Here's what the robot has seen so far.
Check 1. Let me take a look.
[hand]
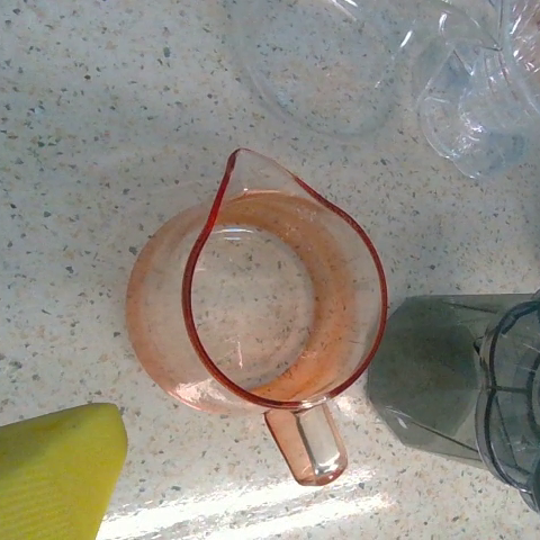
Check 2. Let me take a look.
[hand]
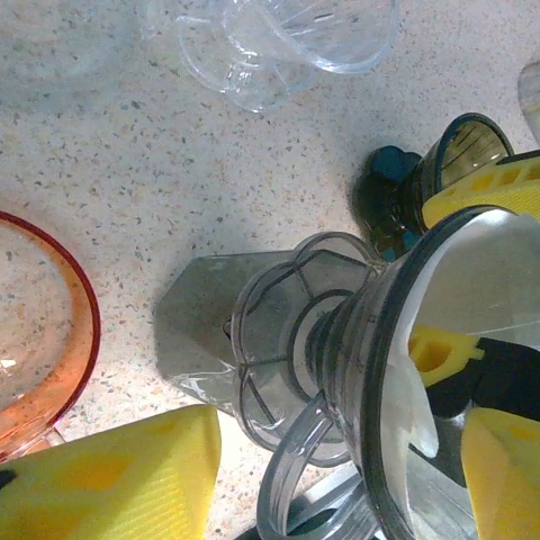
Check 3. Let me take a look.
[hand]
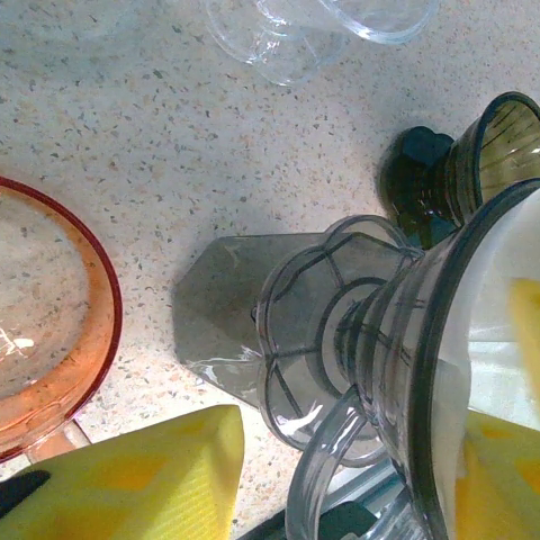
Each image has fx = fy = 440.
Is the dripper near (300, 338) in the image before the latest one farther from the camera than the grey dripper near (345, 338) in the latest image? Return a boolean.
True
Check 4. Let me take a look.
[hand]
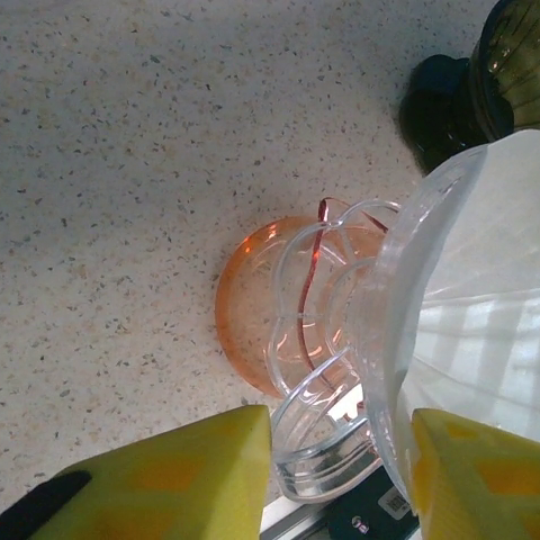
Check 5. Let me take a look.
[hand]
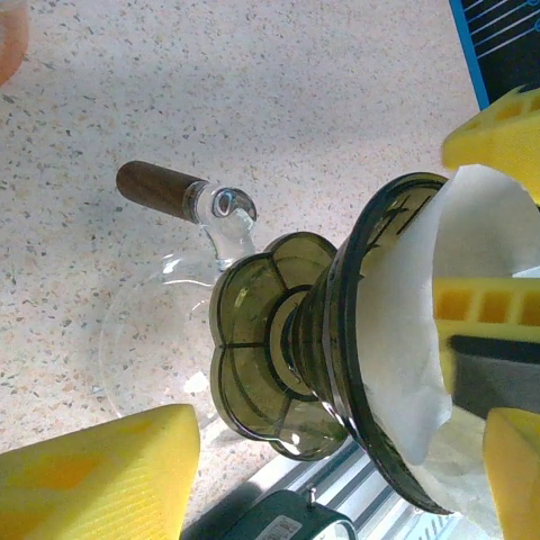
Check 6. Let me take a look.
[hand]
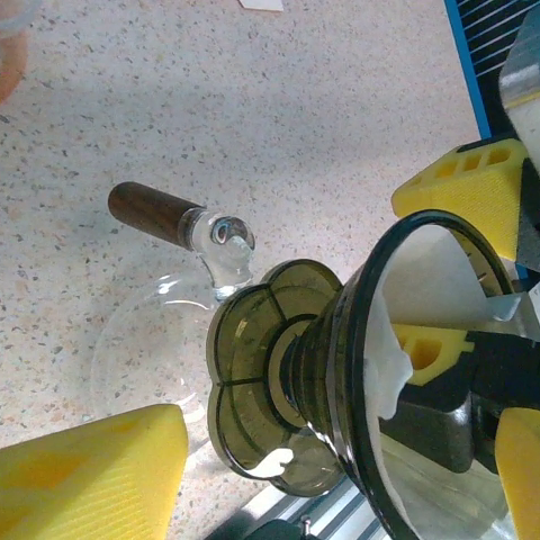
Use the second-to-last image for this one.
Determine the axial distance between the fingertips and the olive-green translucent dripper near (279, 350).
Approx. 0.077 m.
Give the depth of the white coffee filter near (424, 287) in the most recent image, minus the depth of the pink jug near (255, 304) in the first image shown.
-0.081 m.
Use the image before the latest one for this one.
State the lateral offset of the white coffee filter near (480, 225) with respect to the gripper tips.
0.045 m right.
